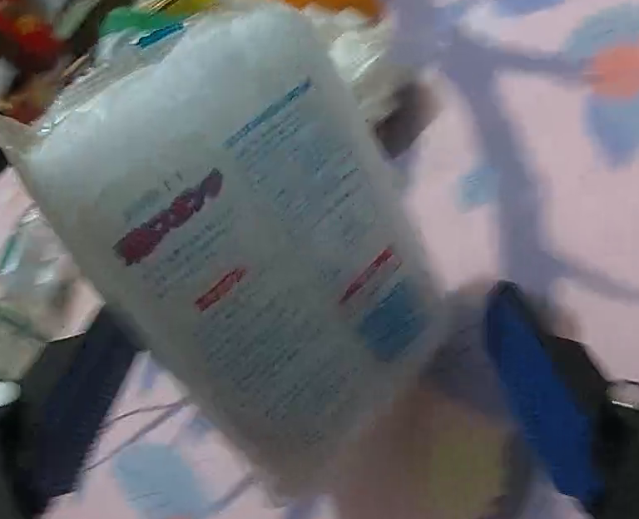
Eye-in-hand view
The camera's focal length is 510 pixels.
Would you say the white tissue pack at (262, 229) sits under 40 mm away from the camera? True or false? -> false
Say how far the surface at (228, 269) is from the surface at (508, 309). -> 57 mm
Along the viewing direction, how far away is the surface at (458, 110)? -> 177 mm
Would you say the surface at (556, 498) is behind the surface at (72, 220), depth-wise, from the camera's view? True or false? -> true
